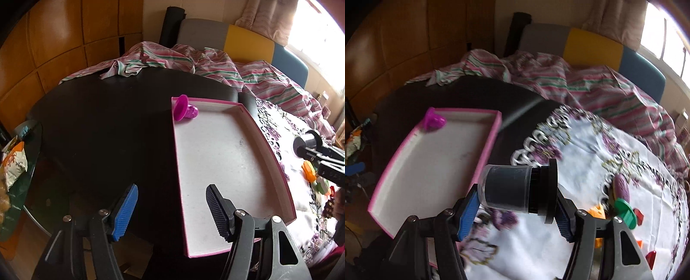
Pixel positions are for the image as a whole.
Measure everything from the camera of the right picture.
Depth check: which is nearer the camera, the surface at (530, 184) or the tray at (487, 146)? the surface at (530, 184)
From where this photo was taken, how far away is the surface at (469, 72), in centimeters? 54 cm
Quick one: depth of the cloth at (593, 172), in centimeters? 23 cm
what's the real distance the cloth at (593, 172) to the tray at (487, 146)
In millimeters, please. 209 mm
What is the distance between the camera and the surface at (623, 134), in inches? 12 in
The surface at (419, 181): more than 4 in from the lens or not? yes
